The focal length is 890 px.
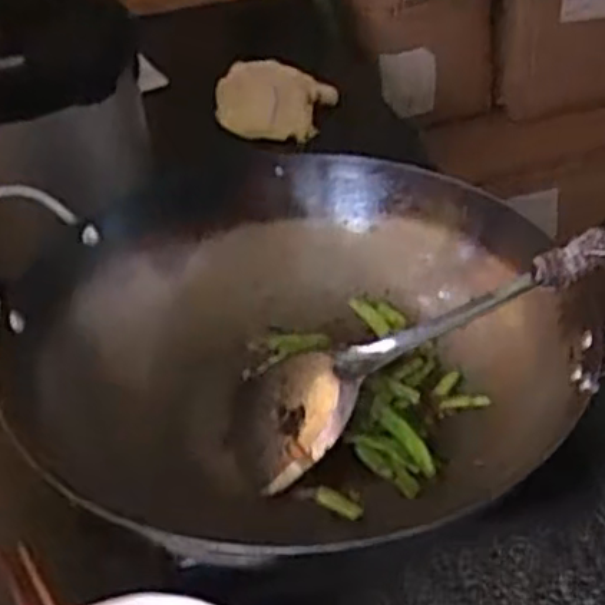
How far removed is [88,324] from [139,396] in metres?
0.053

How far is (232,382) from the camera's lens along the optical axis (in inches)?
23.62

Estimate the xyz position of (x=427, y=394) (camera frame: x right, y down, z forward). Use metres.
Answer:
(0.082, 0.060, 0.570)

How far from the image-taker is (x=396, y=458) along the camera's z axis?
53.1cm

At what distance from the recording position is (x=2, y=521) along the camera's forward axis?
24.01 inches

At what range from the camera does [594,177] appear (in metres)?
1.316

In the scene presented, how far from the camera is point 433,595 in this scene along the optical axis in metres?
0.519

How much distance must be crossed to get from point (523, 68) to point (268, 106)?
555mm

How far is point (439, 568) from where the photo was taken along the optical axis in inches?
20.90

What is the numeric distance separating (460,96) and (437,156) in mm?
138

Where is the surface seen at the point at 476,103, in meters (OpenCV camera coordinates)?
(0.274, -0.312, 1.370)

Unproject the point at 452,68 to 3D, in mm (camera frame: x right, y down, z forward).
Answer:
(223, -347, 1298)

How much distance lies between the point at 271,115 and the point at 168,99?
0.473 ft

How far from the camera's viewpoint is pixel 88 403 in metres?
0.550

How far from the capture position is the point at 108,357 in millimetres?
566

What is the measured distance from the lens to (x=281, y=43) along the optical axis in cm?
123.4
